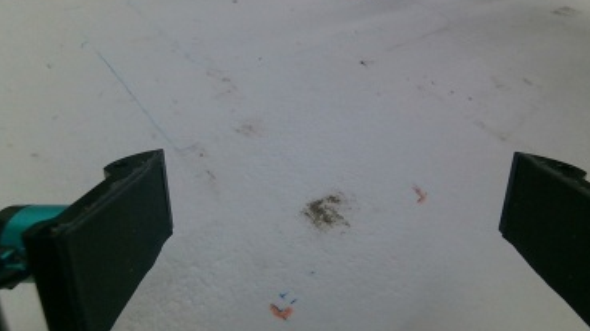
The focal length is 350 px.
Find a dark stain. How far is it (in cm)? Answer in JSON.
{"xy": [320, 211], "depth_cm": 17.7}
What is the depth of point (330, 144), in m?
0.21
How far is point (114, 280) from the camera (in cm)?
6.8
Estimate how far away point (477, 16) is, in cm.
39.9
